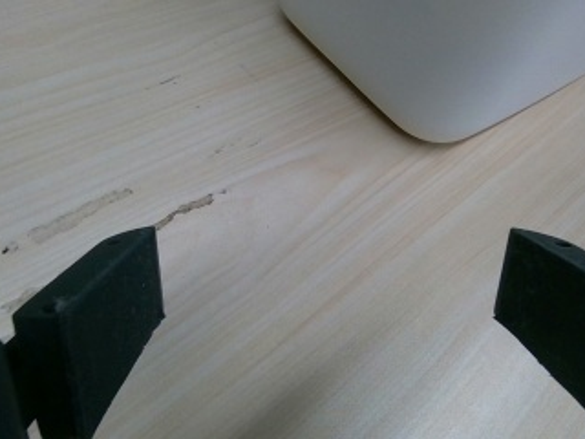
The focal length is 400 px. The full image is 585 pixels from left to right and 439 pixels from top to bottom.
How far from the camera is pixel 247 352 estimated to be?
157mm

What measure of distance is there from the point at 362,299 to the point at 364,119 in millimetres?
112

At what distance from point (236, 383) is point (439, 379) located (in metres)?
0.082

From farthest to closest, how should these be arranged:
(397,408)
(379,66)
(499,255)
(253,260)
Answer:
(379,66)
(499,255)
(253,260)
(397,408)

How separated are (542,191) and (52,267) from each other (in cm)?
25.3

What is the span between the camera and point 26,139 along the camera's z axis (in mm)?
193

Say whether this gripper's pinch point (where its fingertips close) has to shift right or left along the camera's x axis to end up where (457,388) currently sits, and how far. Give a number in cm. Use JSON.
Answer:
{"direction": "right", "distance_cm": 5.8}

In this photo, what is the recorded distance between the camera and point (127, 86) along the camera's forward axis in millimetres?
222

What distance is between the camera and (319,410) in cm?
14.9

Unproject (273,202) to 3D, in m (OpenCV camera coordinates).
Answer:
(-0.009, -0.008, 0.195)

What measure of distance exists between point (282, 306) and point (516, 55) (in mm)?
154

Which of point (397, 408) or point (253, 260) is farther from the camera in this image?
point (253, 260)

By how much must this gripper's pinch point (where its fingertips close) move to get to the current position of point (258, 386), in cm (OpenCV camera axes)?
(-2.3, 5.6, 3.7)

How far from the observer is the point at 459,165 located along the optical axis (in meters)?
0.228

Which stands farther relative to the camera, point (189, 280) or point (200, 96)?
point (200, 96)

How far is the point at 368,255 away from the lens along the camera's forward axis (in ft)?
0.616

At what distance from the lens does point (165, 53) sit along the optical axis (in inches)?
9.43

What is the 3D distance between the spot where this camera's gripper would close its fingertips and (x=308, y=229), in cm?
7.7

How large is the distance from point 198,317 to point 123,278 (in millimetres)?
87

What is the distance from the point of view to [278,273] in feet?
0.579

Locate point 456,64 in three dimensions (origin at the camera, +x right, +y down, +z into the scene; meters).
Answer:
(0.078, -0.074, 0.188)

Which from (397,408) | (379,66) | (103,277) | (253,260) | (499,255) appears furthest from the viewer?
(379,66)

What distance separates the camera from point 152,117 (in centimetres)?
21.2

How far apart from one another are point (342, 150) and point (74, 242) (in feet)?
0.458

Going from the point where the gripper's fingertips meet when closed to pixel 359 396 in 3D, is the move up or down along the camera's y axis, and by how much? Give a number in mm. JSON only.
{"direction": "down", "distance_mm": 61}

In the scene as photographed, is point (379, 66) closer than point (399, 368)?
No

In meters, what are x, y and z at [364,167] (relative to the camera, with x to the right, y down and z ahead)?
(0.039, -0.028, 0.216)
